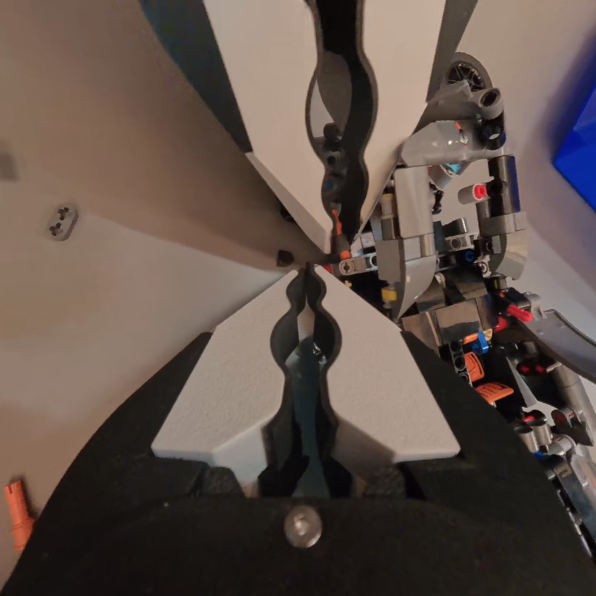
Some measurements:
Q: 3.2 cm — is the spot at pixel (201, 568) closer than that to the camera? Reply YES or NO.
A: NO
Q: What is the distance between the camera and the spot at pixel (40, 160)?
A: 14.3 cm
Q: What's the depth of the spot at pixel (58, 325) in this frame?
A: 14.0 cm
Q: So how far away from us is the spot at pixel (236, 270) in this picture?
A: 16.3 cm
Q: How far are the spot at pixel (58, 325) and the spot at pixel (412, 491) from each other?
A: 14.9 cm
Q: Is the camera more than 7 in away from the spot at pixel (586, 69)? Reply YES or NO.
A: YES
